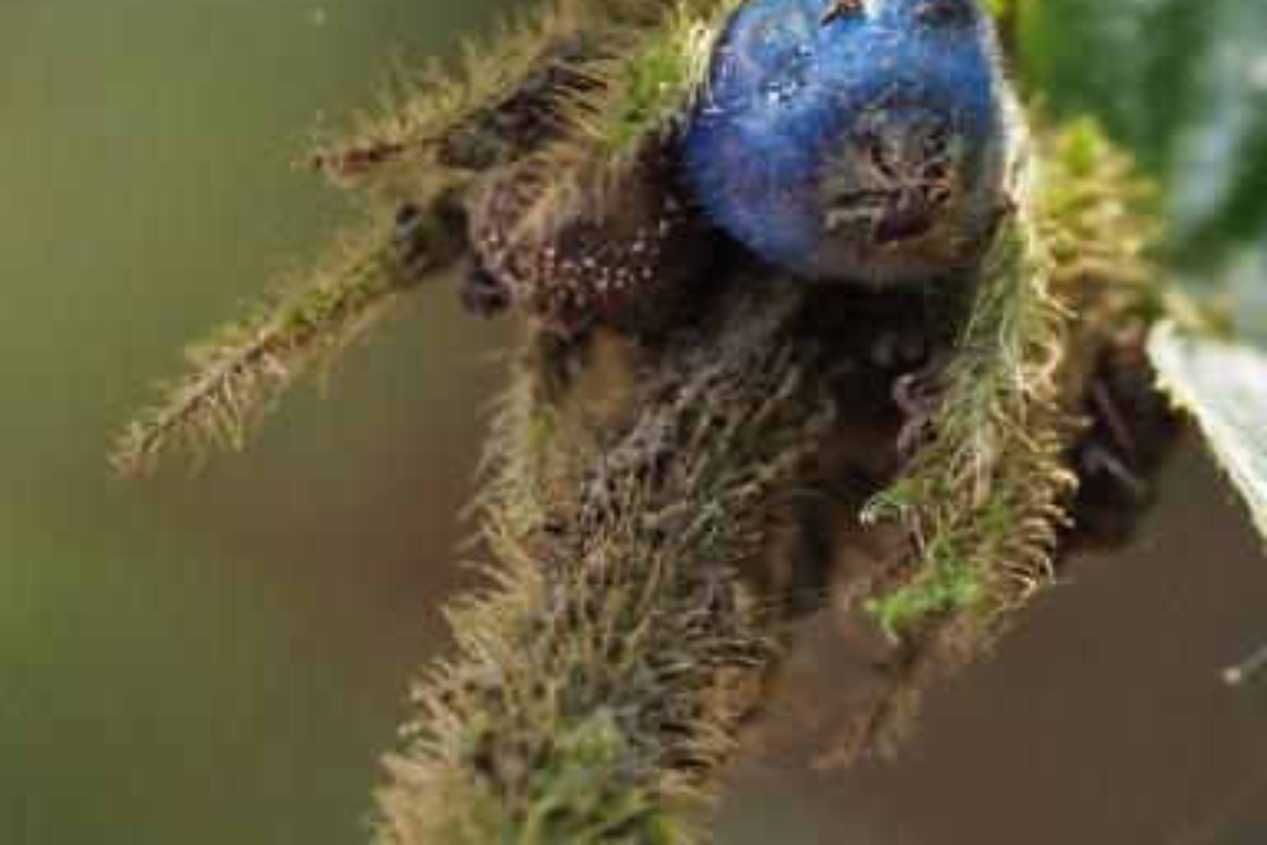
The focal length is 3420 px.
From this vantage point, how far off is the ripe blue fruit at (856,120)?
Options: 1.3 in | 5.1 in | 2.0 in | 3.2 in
3.2 in
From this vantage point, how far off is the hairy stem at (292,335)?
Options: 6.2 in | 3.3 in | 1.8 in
3.3 in
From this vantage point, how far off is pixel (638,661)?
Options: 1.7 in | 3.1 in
3.1 in
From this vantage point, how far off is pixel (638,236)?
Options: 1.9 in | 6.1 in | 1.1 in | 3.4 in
3.4 in
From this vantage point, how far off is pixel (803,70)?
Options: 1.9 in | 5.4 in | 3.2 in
3.2 in
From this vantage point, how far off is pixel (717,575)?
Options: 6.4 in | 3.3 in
3.3 in
